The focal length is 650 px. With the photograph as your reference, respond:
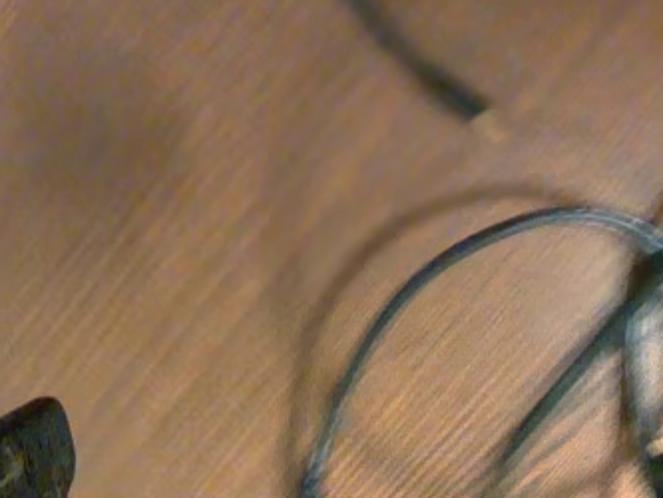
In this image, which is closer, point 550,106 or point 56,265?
point 550,106

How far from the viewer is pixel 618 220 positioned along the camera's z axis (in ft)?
0.773

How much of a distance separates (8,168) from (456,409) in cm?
20.1

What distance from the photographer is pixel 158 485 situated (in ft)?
0.899

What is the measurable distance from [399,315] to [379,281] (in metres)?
0.015

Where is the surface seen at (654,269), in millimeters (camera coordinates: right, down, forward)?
(123, 8, 236)

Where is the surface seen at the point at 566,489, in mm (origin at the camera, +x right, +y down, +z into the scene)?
(93, 94, 251)

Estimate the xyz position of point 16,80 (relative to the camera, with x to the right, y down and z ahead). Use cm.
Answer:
(-12.3, -6.7, 26.2)

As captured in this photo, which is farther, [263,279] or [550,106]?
[263,279]

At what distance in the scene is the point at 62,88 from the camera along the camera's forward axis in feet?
0.852

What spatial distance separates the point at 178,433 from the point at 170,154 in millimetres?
111

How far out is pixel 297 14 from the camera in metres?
0.243

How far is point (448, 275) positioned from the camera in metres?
0.247

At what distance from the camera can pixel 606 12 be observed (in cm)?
22.7

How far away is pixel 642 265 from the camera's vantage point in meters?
0.236

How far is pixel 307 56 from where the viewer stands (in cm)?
24.5

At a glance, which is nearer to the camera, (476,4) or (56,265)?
(476,4)

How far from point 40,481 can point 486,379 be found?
0.188 metres

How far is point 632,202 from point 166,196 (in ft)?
0.589

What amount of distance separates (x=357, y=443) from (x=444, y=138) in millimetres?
124

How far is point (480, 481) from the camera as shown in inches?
10.05
